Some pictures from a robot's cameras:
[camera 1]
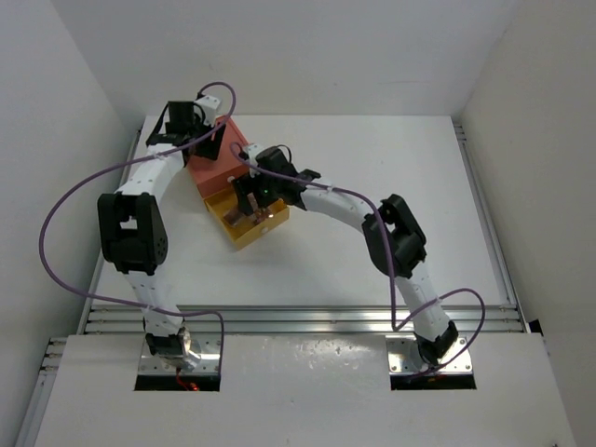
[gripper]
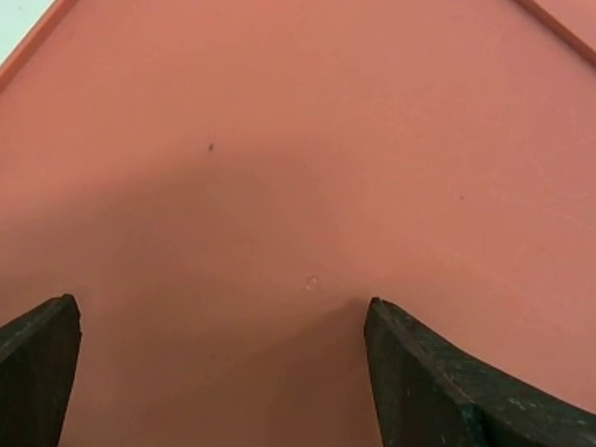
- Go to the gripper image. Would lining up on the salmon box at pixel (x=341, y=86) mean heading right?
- yes
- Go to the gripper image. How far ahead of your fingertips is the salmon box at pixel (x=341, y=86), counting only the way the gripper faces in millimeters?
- 44 mm
